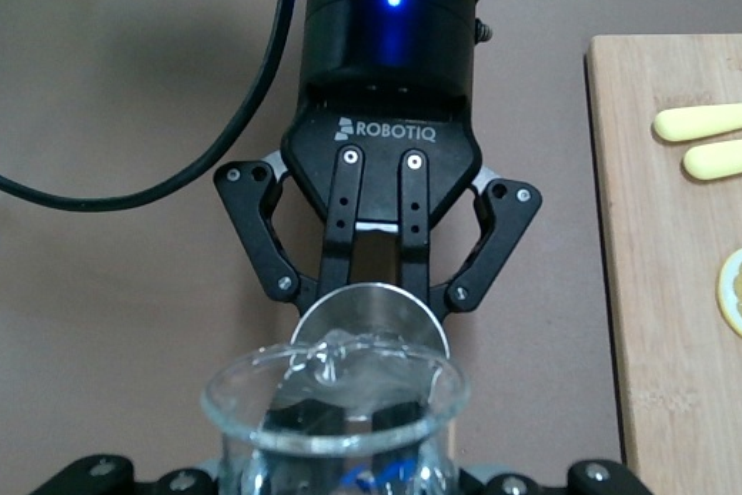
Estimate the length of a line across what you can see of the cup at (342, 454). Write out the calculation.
True size ≈ 4.6 cm
Opposite edges: (223, 454), (447, 454)
Apparent size = 447 - 223 = 224 px
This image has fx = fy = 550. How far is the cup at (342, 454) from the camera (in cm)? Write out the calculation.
Depth = focal length × true size / apparent size = 550 × 4.6 / 224 = 11.3 cm
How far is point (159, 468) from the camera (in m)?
0.300
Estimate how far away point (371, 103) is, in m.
0.200
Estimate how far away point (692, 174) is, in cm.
32.0
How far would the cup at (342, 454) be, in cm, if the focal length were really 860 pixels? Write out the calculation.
Depth = focal length × true size / apparent size = 860 × 4.6 / 224 = 17.7 cm
